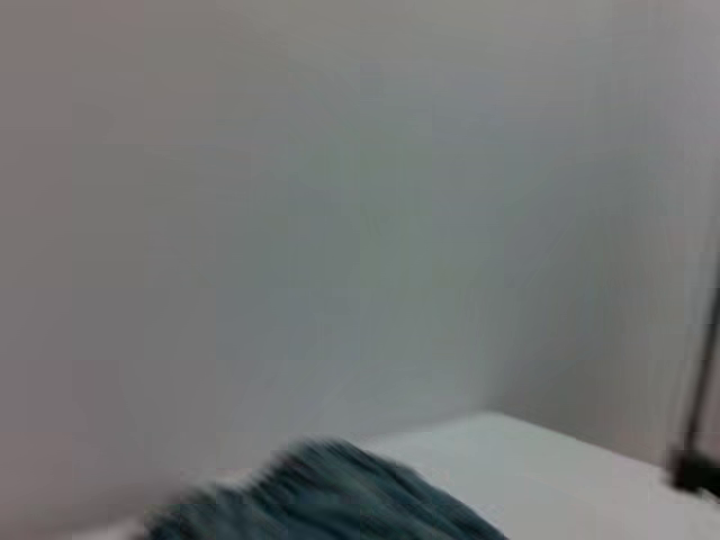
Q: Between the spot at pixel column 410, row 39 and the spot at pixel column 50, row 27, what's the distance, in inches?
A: 11.4 inches.
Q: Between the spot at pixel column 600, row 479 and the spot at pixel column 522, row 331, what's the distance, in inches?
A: 7.5 inches.
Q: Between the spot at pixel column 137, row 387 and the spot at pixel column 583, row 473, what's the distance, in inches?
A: 16.1 inches.
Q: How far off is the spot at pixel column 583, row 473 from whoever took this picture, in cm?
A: 62.4 centimetres.
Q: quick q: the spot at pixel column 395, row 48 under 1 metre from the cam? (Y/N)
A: Y.
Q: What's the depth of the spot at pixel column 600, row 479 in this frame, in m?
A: 0.612 metres.
